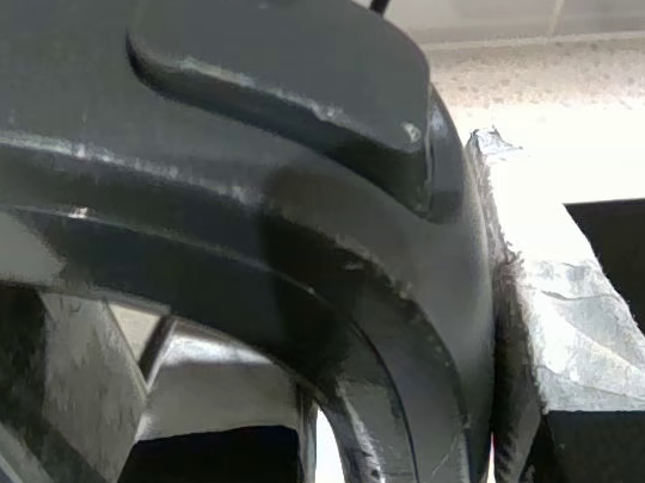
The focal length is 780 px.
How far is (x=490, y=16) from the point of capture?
346 mm

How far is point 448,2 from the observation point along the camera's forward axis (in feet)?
1.106

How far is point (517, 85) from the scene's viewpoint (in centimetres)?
37.3

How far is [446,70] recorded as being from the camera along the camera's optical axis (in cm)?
36.8

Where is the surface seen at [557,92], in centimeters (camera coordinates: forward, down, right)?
(37.6, -7.2, 11.3)

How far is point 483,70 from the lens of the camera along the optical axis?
1.209 ft

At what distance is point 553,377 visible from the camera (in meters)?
0.083

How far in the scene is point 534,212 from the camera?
0.340 feet

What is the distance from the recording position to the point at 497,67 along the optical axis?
1.208 feet

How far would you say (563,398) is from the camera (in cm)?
8.1

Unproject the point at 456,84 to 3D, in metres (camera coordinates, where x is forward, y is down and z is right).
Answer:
(0.373, -0.076, 0.064)
